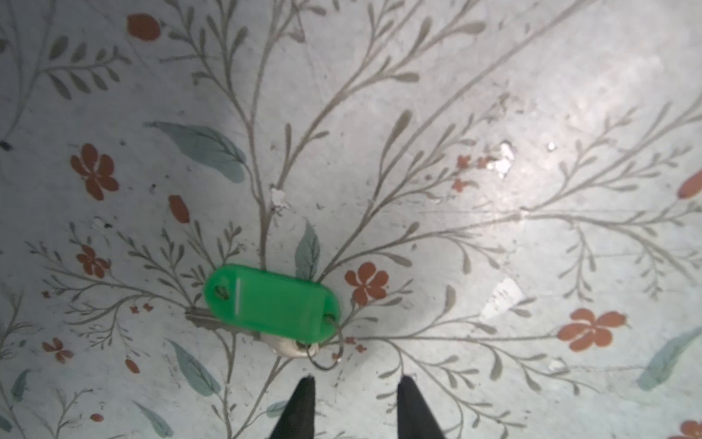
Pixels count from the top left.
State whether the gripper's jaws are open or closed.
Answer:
Open
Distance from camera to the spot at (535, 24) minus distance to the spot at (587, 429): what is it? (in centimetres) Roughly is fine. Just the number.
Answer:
-5
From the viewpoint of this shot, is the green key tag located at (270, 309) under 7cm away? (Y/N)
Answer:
N.
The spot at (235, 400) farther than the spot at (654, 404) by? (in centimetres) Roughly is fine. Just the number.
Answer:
3
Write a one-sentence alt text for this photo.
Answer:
A green plastic key tag with a metal ring lies on a worn, floral-patterned surface in front of a dark gripper.
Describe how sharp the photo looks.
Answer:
Slightly soft and blurry
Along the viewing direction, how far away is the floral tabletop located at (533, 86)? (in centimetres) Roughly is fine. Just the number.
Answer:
8
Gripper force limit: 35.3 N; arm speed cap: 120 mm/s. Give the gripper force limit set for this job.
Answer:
35.3 N
